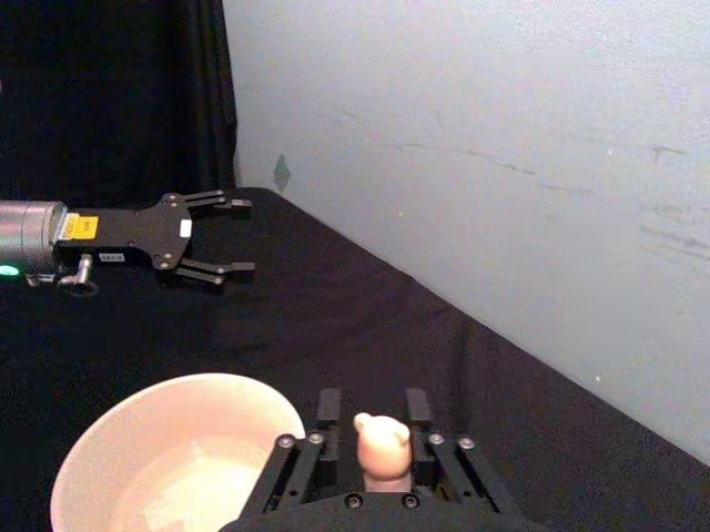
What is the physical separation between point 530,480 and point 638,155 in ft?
0.85

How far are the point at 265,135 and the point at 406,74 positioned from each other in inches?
16.32

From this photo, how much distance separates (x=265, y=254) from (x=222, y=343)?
0.644ft

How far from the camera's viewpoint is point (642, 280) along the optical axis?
35.3 cm

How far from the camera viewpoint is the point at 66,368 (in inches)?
16.58

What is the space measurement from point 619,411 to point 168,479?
369 mm

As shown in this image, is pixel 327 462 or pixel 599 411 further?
pixel 599 411

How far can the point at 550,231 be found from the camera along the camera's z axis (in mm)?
409

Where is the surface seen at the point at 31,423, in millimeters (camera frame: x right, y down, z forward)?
(-268, 132, 362)

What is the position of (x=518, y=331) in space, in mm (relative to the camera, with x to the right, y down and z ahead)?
(178, 71, 467)

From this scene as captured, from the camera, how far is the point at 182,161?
96.7 cm

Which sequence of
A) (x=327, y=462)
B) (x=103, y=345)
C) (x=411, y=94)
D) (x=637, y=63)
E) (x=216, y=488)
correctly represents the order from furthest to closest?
(x=411, y=94) → (x=103, y=345) → (x=637, y=63) → (x=216, y=488) → (x=327, y=462)

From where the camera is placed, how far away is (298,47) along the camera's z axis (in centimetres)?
67.4

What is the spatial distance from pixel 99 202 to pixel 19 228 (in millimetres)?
653

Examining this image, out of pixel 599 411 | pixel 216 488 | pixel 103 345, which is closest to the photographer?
pixel 216 488

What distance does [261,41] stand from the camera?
76.7 cm

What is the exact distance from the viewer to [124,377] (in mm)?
414

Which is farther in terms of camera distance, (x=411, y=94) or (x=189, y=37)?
(x=189, y=37)

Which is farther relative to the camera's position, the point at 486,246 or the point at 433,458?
the point at 486,246

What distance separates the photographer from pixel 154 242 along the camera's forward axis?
34.7cm

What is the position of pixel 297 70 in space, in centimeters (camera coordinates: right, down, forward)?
(-8.7, -31.3, 69.4)

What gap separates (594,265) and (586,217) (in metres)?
0.04

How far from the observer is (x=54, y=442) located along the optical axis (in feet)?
1.14
